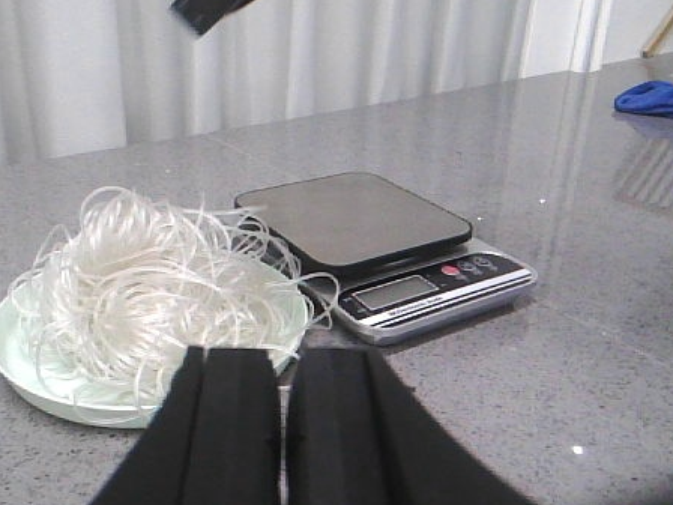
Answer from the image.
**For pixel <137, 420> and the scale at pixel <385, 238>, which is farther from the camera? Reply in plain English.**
Of pixel <137, 420> and the scale at pixel <385, 238>, the camera is farther from the scale at pixel <385, 238>.

